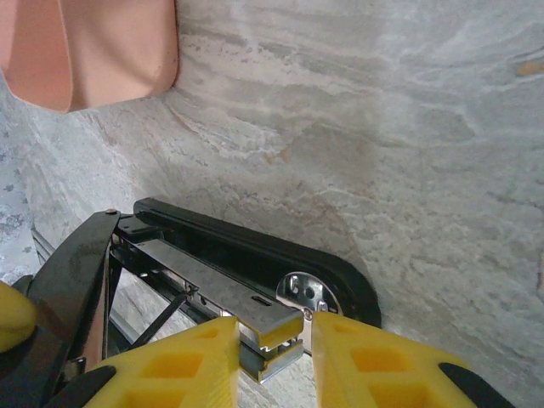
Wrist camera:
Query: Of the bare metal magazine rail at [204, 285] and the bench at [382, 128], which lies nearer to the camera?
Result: The bench
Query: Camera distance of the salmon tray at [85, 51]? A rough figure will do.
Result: 11 cm
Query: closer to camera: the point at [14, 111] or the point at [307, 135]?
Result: The point at [307, 135]
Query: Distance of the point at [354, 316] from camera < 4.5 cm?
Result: Nope
